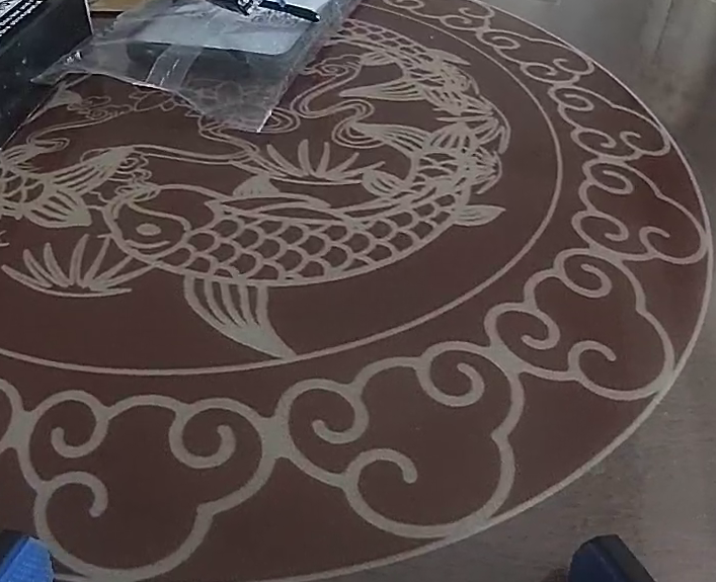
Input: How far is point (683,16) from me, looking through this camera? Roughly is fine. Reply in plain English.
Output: From where the picture was taken, point (683,16) is about 35 cm away.
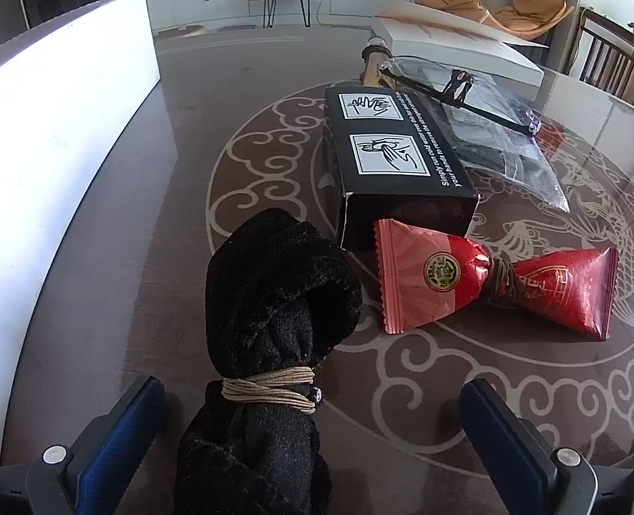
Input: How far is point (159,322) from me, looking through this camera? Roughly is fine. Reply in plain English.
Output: From where the picture was taken, point (159,322) is about 13 cm away.
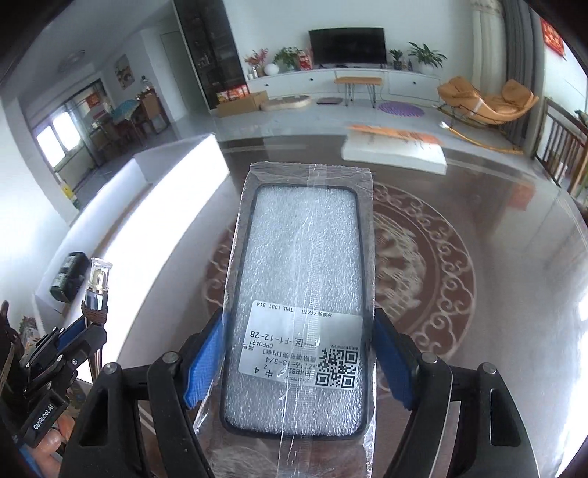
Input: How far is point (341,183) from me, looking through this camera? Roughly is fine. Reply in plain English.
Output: From where the picture was taken, point (341,183) is about 13 cm away.
